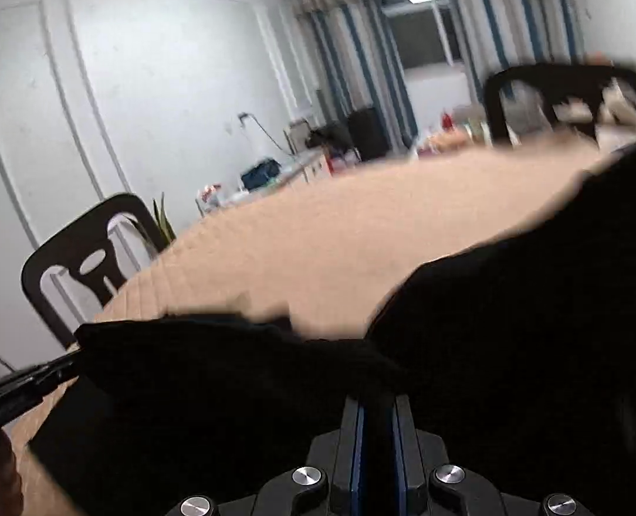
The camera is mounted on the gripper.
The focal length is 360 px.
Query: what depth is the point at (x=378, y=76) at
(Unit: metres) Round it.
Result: Roughly 4.04 m from the viewpoint.
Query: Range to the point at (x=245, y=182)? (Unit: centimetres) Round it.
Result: It's about 264 cm away.
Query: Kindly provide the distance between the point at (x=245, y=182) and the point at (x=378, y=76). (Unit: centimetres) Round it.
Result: Just about 251 cm.
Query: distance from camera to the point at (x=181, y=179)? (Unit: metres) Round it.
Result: Around 2.17 m.
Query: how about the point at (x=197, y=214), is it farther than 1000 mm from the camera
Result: yes
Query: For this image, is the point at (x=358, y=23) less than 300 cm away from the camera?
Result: no
